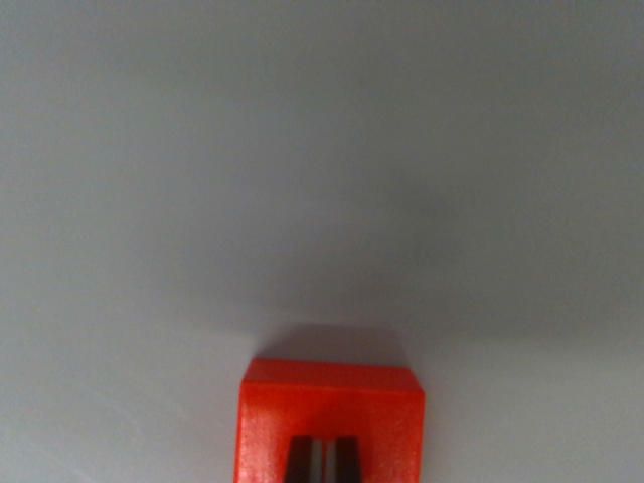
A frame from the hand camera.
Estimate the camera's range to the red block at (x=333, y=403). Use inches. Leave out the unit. 5.8
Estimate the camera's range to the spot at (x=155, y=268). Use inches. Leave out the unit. 6.4
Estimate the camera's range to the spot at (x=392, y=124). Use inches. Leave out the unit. 6.3
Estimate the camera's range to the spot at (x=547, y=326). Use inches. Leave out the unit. 6.5
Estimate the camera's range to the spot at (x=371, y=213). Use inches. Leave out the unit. 6.4
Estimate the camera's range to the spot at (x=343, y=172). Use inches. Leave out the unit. 6.3
